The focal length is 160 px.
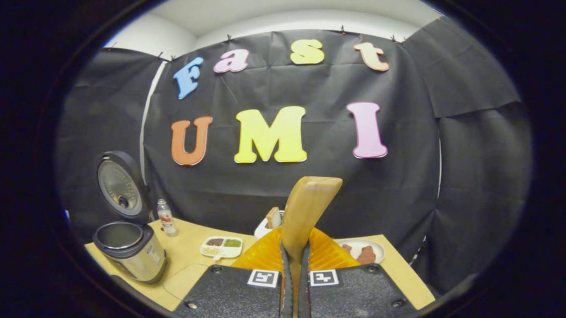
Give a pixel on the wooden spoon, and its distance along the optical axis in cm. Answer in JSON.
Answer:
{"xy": [307, 207], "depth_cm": 9.4}

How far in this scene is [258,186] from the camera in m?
0.739

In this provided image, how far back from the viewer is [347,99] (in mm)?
679

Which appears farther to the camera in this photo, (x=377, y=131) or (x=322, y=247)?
(x=377, y=131)

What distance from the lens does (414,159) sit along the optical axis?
0.589 meters

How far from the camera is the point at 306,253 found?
0.086 metres

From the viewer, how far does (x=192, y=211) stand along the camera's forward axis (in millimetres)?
771

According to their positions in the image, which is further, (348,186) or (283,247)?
(348,186)

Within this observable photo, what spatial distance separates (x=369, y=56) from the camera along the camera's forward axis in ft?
2.108

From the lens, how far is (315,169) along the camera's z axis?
2.279 feet

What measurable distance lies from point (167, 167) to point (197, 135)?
30.9cm

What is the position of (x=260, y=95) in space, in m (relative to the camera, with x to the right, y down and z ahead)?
(-0.121, -0.375, 0.768)

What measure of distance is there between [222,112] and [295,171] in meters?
0.521

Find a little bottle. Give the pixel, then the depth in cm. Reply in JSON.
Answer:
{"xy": [166, 218], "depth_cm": 49.5}

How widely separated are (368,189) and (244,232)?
0.662 metres

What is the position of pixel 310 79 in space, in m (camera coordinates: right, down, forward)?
(0.139, -0.467, 0.724)

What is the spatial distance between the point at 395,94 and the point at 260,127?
0.723 meters

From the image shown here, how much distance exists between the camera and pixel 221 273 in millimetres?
56
